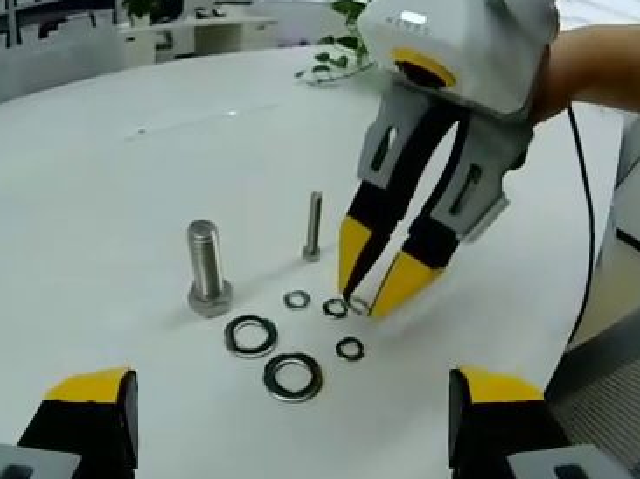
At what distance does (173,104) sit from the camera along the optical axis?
62.9 centimetres

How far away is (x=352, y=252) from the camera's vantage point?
0.677 feet

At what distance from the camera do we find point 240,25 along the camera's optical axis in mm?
2953

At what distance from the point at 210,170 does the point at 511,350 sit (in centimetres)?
36.6

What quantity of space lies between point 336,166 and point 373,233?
0.266 m

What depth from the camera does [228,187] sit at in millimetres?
388

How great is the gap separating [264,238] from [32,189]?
31.3cm

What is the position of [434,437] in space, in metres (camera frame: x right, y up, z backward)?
(0.069, -0.116, -0.186)

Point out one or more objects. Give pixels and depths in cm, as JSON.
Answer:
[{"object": "small bolt", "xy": [313, 222], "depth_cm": 28.5}]

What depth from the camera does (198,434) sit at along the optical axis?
17.6 centimetres

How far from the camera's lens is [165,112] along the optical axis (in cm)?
58.5

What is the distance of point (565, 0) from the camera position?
62.71 inches

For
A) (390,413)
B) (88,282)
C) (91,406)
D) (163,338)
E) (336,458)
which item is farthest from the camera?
(88,282)

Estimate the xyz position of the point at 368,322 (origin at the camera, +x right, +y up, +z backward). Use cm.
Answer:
(3.5, -5.9, -25.6)

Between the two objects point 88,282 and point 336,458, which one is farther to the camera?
point 88,282

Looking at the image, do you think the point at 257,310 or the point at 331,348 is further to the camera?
the point at 257,310

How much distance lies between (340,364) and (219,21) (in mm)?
3565

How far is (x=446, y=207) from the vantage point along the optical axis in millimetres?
171
